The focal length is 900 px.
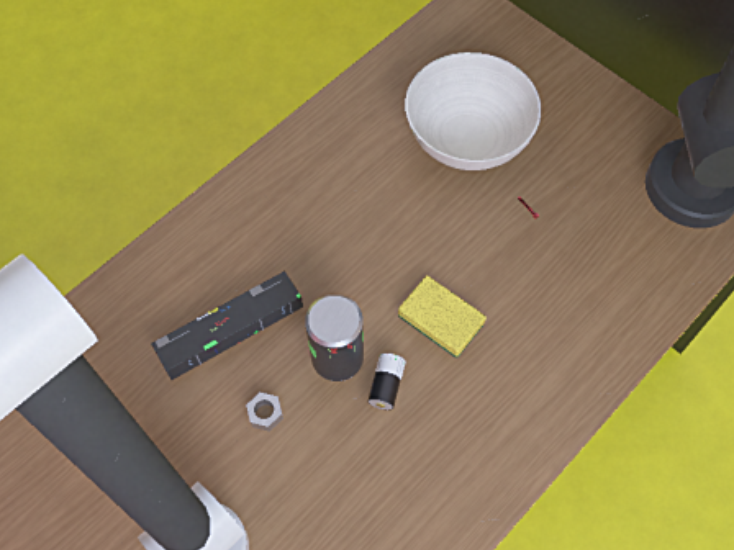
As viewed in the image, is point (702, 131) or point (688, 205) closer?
point (702, 131)

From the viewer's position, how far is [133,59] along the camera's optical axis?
7.361ft

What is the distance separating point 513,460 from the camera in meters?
1.07

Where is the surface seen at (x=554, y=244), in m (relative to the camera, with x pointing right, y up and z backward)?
(0.252, 0.041, -1.204)

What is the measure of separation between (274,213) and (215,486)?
14.77 inches

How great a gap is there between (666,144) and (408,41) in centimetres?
41.1

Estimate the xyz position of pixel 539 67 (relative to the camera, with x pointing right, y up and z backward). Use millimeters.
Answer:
(260, 311, -1337)

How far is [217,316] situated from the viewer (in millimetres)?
1122

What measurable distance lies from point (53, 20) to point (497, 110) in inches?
58.31

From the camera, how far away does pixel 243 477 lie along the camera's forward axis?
1.07 meters

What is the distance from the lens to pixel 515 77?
1254 mm

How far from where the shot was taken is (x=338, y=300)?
1035mm

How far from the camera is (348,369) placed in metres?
1.09

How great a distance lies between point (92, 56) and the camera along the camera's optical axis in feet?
7.38

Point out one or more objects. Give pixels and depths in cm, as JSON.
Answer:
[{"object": "bowl", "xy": [472, 110], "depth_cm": 129.6}, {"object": "can", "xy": [335, 336], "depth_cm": 101.5}, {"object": "sponge", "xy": [441, 316], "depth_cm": 113.1}, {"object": "nut", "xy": [258, 405], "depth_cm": 109.6}]

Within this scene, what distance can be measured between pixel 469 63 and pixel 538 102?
121 mm
